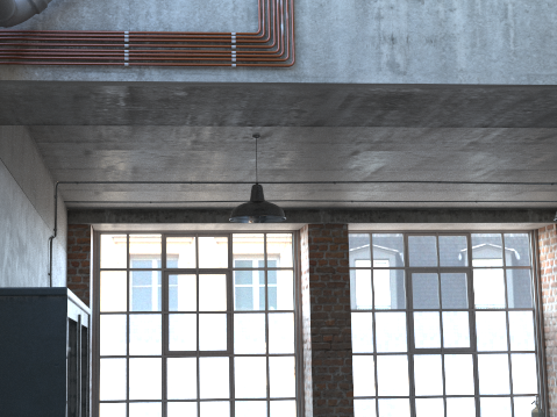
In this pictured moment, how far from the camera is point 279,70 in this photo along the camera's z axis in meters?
5.56

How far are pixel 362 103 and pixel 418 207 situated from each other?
8.04 meters

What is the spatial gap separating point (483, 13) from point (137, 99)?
1989 millimetres

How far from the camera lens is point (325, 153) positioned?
10093 mm

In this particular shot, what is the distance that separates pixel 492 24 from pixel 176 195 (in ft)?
23.8

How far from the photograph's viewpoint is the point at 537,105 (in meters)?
6.23

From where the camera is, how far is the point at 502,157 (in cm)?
1049

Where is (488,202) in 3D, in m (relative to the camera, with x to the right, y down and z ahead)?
(2.74, -0.08, 13.69)

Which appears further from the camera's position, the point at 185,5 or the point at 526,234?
the point at 526,234

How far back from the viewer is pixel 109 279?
14.3m

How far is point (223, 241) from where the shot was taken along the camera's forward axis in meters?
14.6

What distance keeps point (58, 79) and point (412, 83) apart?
191cm

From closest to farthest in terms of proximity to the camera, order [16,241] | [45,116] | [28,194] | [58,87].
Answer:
[58,87], [45,116], [16,241], [28,194]

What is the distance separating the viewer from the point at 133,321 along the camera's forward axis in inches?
562

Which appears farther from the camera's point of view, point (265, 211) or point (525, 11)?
point (265, 211)

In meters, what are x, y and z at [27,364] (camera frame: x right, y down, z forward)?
(-1.14, 0.71, 4.66)

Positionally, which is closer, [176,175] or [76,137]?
[76,137]

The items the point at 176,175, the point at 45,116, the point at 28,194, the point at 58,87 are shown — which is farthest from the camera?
the point at 176,175

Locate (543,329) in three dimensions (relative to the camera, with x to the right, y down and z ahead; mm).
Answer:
(3742, 1706, 14921)

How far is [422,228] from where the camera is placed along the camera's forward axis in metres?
14.7

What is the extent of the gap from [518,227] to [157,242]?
5084 millimetres

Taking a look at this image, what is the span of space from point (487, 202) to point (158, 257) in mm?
4541

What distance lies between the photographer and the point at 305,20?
562cm
